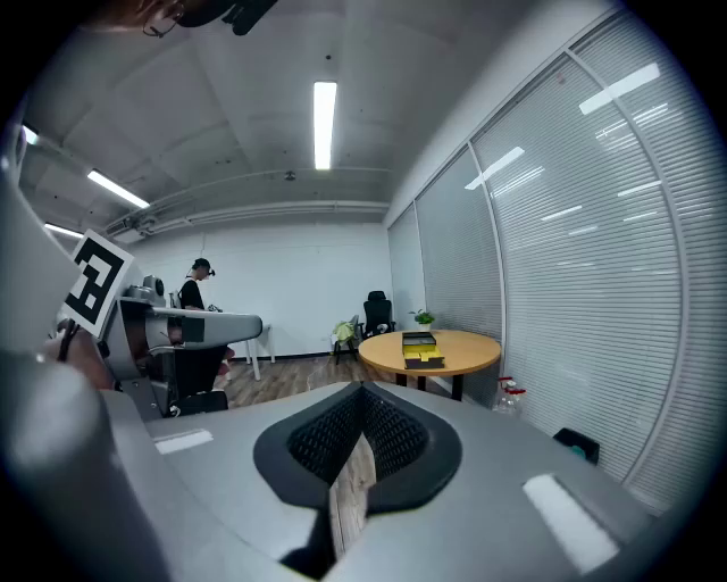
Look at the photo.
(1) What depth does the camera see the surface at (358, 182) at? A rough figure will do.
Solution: approximately 3.0 meters
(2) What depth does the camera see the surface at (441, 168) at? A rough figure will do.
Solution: approximately 1.5 meters
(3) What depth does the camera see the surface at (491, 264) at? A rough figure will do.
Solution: approximately 1.1 meters
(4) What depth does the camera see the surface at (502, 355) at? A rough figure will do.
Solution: approximately 1.0 meters
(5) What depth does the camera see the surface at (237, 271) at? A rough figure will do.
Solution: approximately 2.9 meters
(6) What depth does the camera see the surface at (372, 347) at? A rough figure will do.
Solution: approximately 1.2 meters
